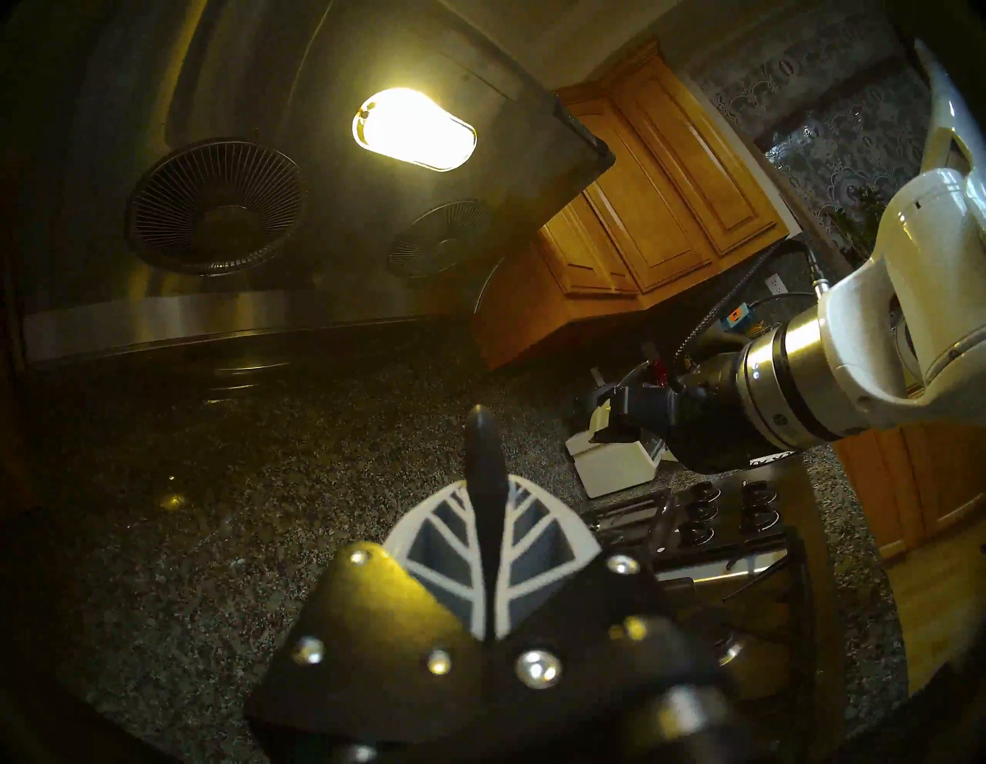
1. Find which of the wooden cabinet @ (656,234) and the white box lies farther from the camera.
wooden cabinet
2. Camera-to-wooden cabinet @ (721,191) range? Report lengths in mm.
1399
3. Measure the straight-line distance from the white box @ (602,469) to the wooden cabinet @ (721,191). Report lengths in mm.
1261
